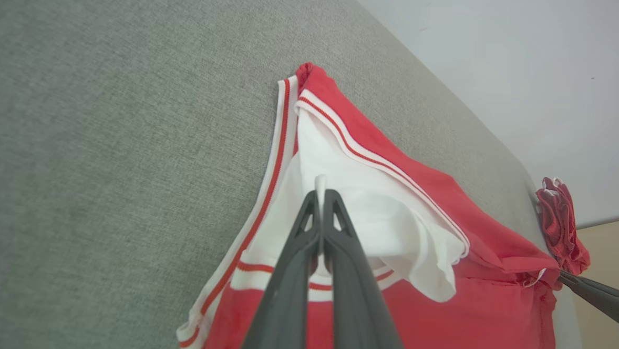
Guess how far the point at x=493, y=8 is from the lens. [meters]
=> 0.489 meters.
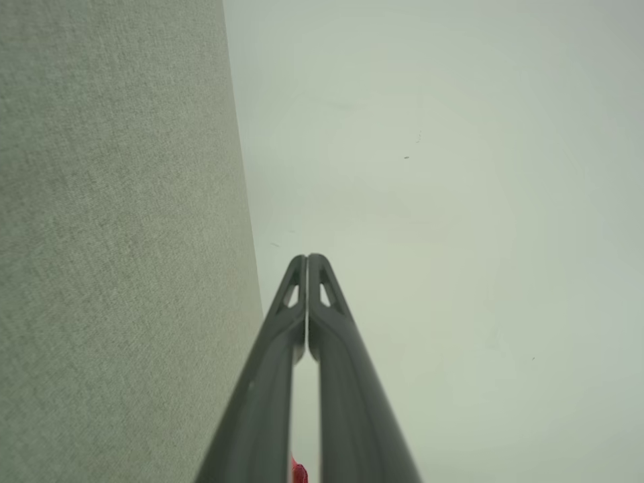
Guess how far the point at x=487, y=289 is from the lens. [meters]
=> 0.552 meters.
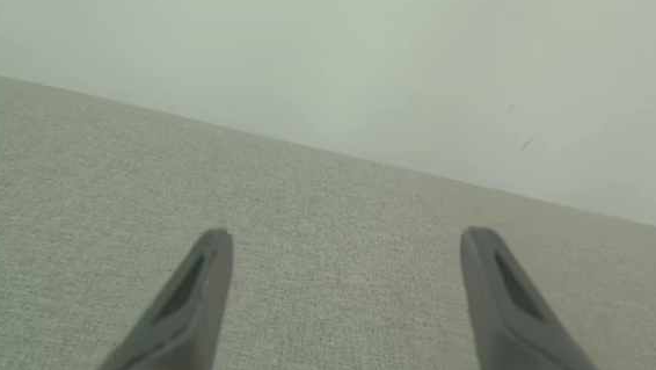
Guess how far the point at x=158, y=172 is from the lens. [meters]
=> 0.351 meters.
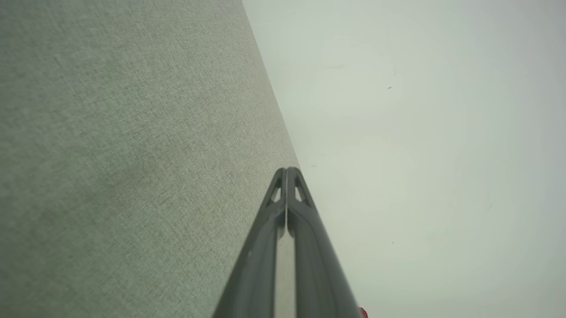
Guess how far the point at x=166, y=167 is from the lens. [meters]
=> 0.160 meters.
